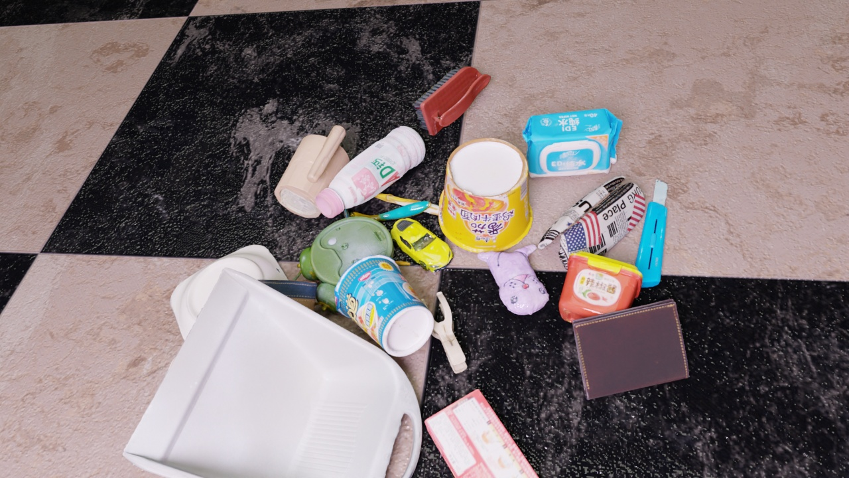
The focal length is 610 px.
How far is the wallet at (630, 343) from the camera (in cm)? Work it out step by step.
Endpoints: (578, 361), (683, 337)
Real span ~ 12.4 cm
Apparent span = sqrt((683 - 578)**2 + (361 - 337)**2) = 108 px
Depth = focal length * real span / apparent span = 610 * 12.4 / 108 = 70.0 cm
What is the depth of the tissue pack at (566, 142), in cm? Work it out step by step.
Endpoints: (523, 135), (622, 127)
Real span ~ 14.7 cm
Apparent span = sqrt((622 - 523)**2 + (135 - 127)**2) = 99 px
Depth = focal length * real span / apparent span = 610 * 14.7 / 99 = 90.6 cm
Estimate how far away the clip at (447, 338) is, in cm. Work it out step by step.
Endpoints: (436, 292), (462, 372)
Real span ~ 10.5 cm
Apparent span = sqrt((462 - 436)**2 + (372 - 292)**2) = 84 px
Depth = focal length * real span / apparent span = 610 * 10.5 / 84 = 76.2 cm
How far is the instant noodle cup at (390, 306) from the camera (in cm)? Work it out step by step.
Endpoints: (347, 269), (428, 339)
Real span ~ 13.4 cm
Apparent span = sqrt((428 - 347)**2 + (339 - 269)**2) = 107 px
Depth = focal length * real span / apparent span = 610 * 13.4 / 107 = 76.4 cm
